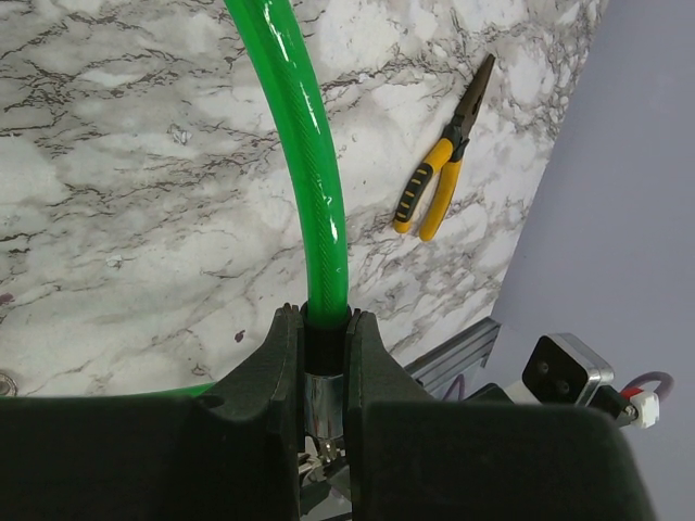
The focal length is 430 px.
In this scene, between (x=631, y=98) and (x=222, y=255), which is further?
(x=631, y=98)

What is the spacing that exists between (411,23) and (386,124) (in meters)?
0.07

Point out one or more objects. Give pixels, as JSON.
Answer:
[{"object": "green cable", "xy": [315, 186]}]

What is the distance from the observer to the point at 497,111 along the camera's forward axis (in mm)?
405

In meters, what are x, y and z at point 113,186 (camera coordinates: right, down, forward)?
(-0.107, -0.036, 0.190)

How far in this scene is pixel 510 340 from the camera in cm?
68.0

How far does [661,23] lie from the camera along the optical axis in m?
0.47

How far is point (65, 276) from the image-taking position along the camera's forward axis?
193 mm

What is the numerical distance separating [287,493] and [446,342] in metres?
0.55

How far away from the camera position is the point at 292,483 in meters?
0.07

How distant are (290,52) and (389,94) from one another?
0.706ft

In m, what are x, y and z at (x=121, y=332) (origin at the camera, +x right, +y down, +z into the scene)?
(-0.123, 0.036, 0.225)

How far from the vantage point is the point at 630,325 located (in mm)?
554

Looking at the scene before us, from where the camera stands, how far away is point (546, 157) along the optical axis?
0.55 m

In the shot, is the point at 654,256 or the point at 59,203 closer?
the point at 59,203

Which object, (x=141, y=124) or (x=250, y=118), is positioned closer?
(x=141, y=124)

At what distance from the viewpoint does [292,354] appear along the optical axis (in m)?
0.10

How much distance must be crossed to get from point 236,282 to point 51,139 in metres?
0.13
